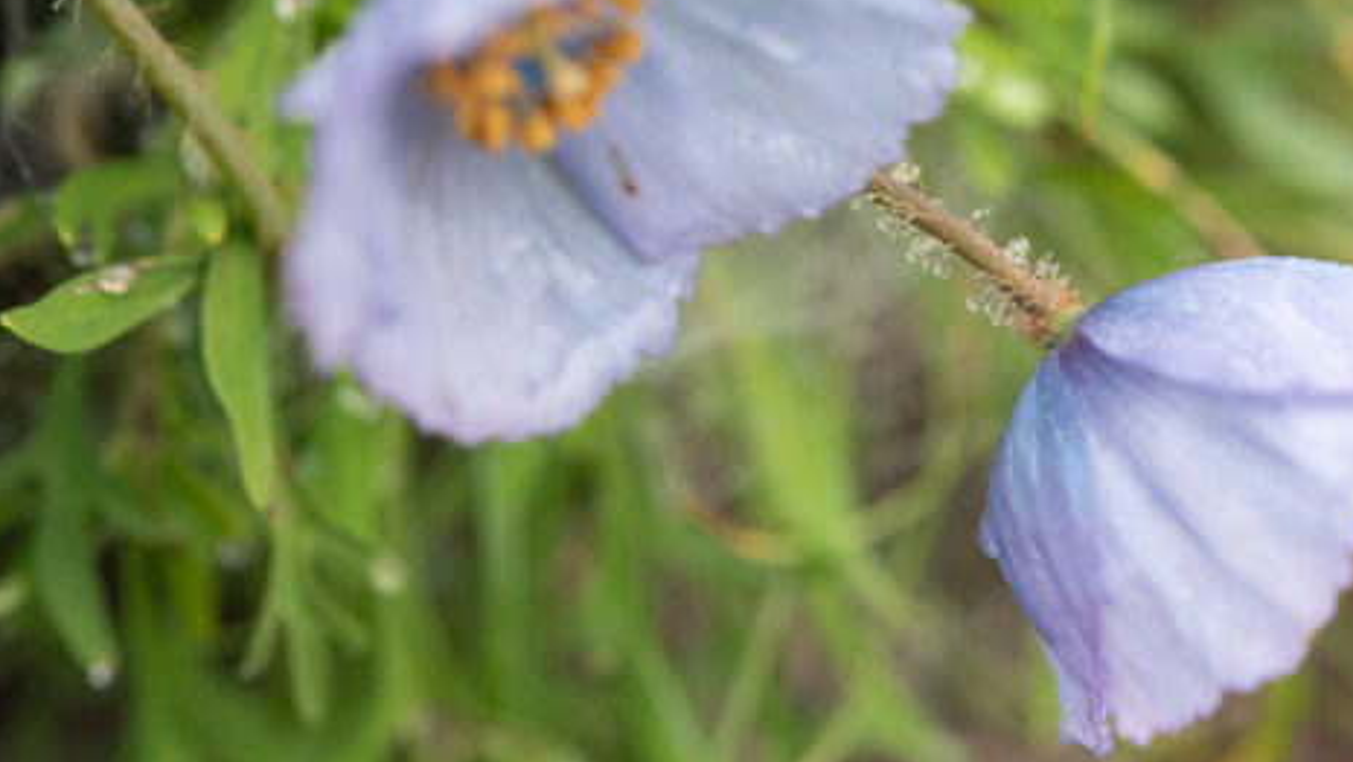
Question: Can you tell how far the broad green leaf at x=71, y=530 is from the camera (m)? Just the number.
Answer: 0.224

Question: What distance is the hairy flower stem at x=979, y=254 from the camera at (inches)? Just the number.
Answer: 6.7

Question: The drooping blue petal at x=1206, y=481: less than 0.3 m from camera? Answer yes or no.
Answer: Yes

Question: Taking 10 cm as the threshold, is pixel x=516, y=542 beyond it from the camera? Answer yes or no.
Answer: Yes

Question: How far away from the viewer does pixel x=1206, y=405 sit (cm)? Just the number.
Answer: 16.5

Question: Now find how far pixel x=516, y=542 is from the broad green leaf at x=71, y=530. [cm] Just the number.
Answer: 5.3

